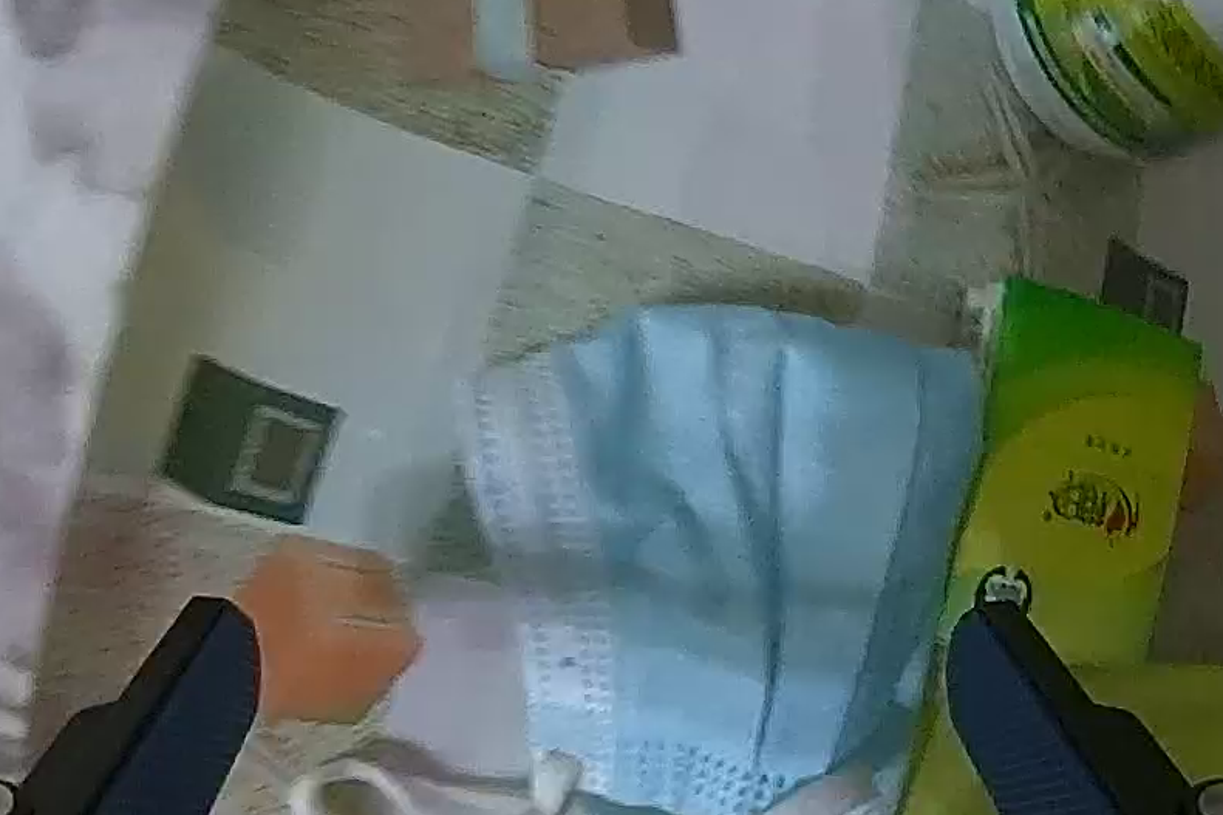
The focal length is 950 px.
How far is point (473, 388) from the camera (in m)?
0.15
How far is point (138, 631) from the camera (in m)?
0.13
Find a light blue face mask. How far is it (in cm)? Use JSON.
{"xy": [716, 501], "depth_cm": 13.6}
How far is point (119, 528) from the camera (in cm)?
12.6
